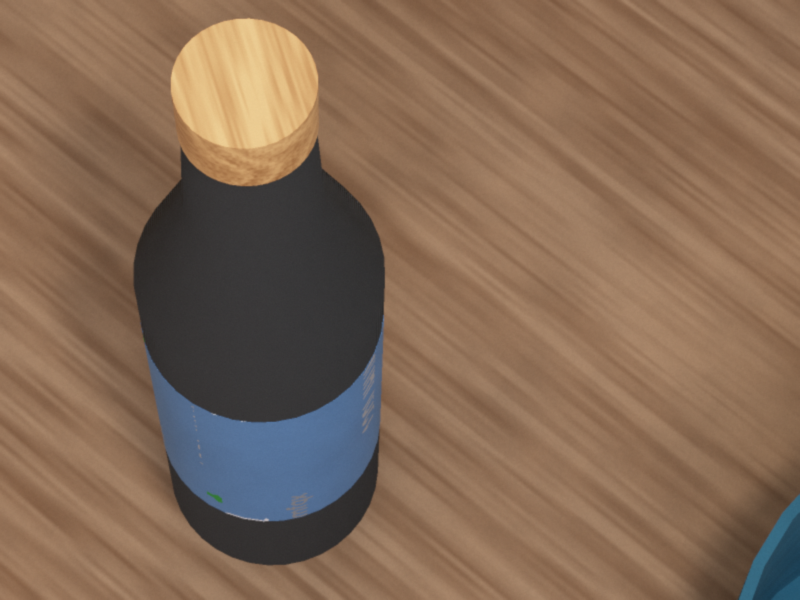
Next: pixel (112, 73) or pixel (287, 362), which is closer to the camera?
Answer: Pixel (287, 362)
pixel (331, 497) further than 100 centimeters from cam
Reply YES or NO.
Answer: NO
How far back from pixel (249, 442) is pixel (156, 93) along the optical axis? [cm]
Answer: Roughly 15.2 centimeters
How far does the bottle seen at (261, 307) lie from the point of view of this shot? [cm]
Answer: Roughly 55.2 centimeters
